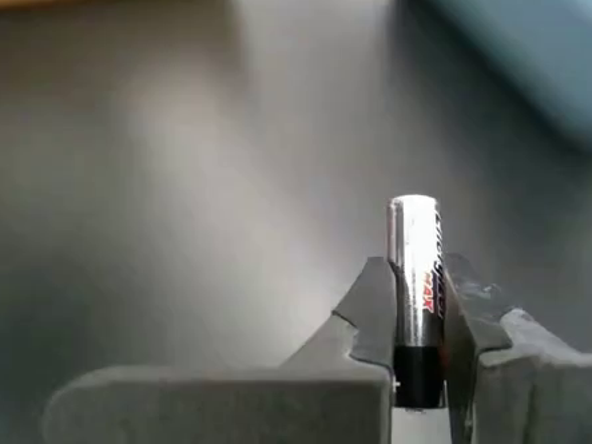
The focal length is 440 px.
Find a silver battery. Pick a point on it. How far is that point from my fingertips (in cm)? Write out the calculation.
Where the fingertips would meet: pixel (398, 279), depth ≈ 10.9 cm
Silver battery: pixel (414, 248), depth ≈ 9.9 cm
Ahead = object depth - fingertip depth = 9.9 - 10.9 = -1.0 cm
Right of the fingertips ≈ 0.3 cm
Down from the fingertips ≈ -0.9 cm
Straight-line distance = sqrt(ahead^2 + right^2 + down^2) = sqrt((-1.0)^2 + 0.3^2 + (-0.9)^2) = 1.4 cm
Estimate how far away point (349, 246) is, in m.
0.199
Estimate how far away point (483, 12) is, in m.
0.280
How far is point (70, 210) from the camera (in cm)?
18.8
